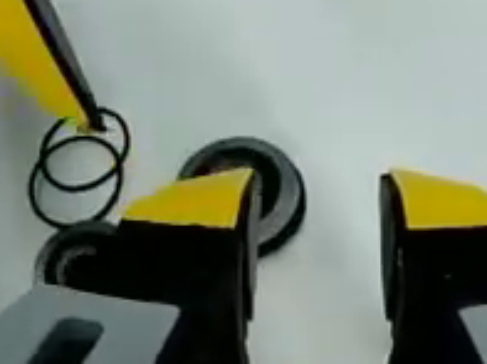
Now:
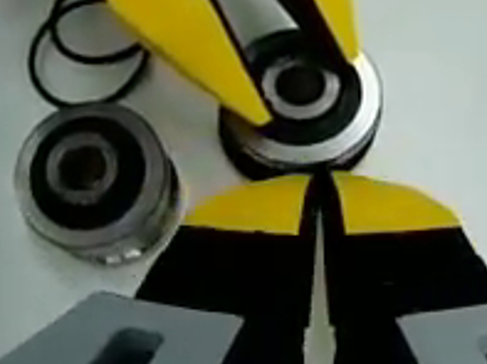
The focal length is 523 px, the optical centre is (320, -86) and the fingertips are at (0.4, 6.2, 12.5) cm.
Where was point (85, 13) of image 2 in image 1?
[66, 150]
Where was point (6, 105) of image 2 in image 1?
[16, 232]
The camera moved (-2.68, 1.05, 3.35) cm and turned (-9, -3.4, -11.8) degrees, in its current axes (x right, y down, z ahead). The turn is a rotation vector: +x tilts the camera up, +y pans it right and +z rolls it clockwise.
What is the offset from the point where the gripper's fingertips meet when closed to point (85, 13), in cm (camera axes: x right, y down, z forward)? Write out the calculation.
Match in image 1: (66, 150)
Lens distortion: too large to triangulate
Estimated depth: about 16.8 cm
Right of the camera: about -8.2 cm
Down from the camera: about 3.5 cm
From the fingertips = (right, down, depth) - fingertips = (-8.2, 3.5, 16.8) - (0.4, 6.2, 12.5) = (-8.6, -2.7, 4.3) cm
Between the fingers? no
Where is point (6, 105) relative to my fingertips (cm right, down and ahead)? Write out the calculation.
Match in image 1: (16, 232)
Lens distortion: too large to triangulate
Estimated depth: about 13.7 cm
Right of the camera: about -10.0 cm
Down from the camera: about 6.1 cm
From the fingertips = (right, down, depth) - fingertips = (-10.0, 6.1, 13.7) - (0.4, 6.2, 12.5) = (-10.4, -0.1, 1.2) cm
Between the fingers? no
